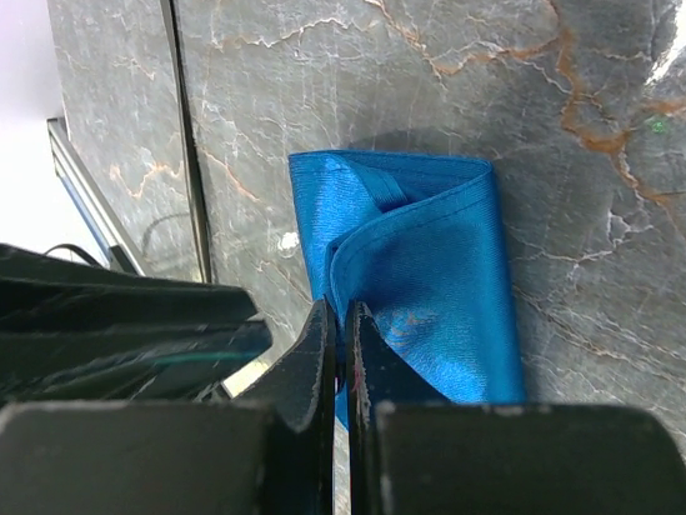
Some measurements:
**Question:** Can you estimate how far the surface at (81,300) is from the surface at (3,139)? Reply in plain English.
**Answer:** Roughly 56.2 cm in a straight line.

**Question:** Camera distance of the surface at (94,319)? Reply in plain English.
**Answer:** Looks like 14.7 cm.

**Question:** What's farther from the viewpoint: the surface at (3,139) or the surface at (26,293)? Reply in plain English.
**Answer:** Looks like the surface at (3,139).

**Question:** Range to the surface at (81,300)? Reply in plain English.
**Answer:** That's 14.2 cm.

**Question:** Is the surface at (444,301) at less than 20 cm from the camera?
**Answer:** Yep.

